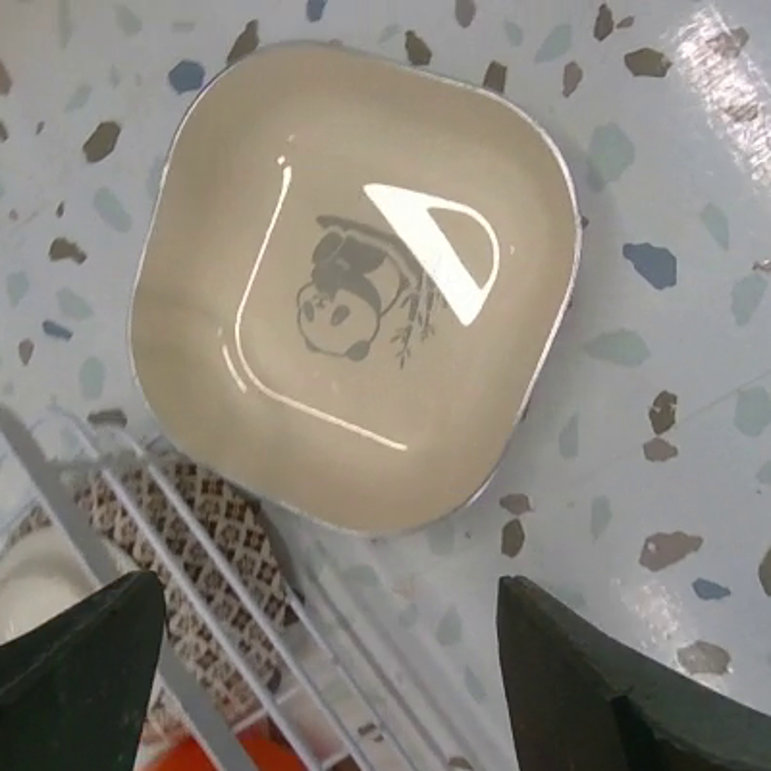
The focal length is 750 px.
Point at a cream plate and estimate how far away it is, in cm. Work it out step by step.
Location: (361, 268)
Opposite edges: (283, 503), (417, 72)
Apparent size = √((417 − 283)² + (503 − 72)²) = 451 px
Real size ≈ 15.0 cm
Depth = focal length × real size / apparent size = 750 × 15.0 / 451 = 24.9 cm
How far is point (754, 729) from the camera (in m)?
0.078
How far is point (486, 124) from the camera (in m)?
0.244
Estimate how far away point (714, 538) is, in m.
0.246
